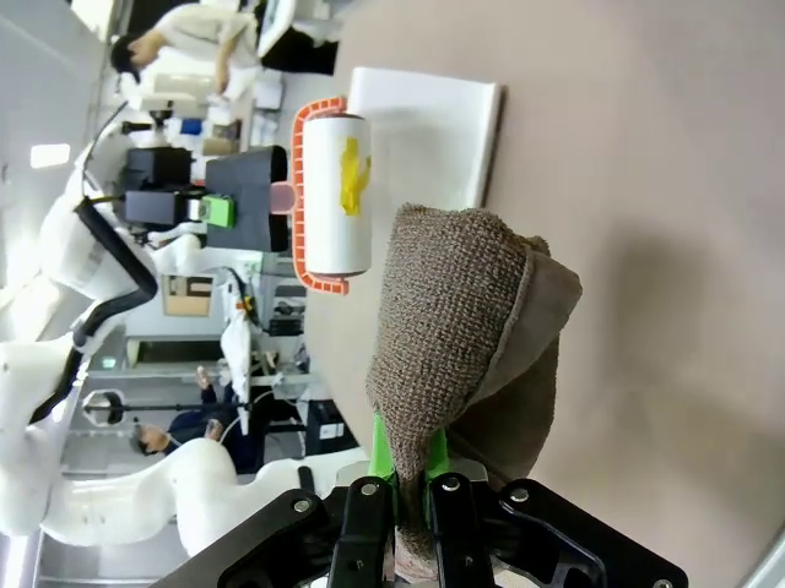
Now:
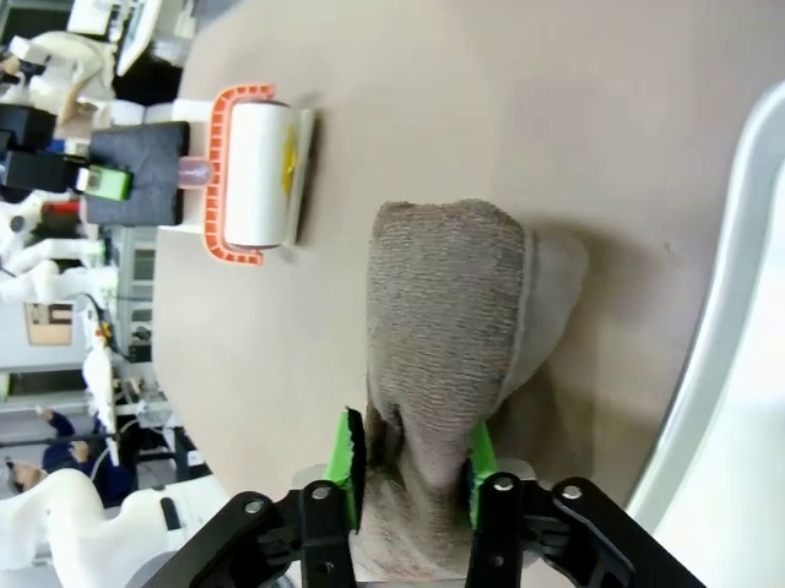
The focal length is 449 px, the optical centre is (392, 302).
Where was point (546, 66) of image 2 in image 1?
[736, 48]
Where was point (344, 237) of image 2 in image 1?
[532, 210]
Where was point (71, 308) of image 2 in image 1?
[211, 281]
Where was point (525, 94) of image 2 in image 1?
[719, 74]
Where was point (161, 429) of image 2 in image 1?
[295, 401]
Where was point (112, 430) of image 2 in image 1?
[245, 400]
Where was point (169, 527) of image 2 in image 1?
hidden
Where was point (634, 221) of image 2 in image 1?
out of view
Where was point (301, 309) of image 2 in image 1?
hidden
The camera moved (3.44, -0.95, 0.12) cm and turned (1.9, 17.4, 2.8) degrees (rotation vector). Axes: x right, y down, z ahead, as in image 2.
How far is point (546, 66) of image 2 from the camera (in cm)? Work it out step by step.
Same point in image 1: (736, 48)
Lens distortion: too large to triangulate
Depth by eye ≈ 18.9 cm
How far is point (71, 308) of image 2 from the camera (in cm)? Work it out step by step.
Same point in image 1: (211, 281)
Lens distortion: too large to triangulate
Depth by eye ≈ 229.6 cm
